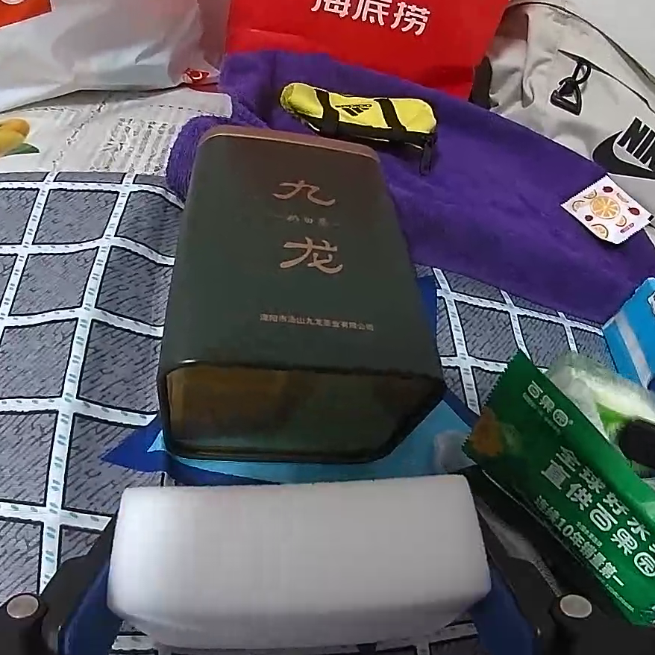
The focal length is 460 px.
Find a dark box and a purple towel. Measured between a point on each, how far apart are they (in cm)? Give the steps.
Dark box: pixel (298, 336), depth ≈ 11.6 cm
Purple towel: pixel (477, 178), depth ≈ 30.5 cm
Offset across the image ≈ 20.3 cm
Depth offset = 30.5 - 11.6 = 18.9 cm
Straight-line distance = √(offset across the image² + depth offset²) = √(20.3² + 18.9²) = 27.7 cm
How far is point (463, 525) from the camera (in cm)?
8.9
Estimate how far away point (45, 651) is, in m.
0.062
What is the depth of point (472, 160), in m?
0.320
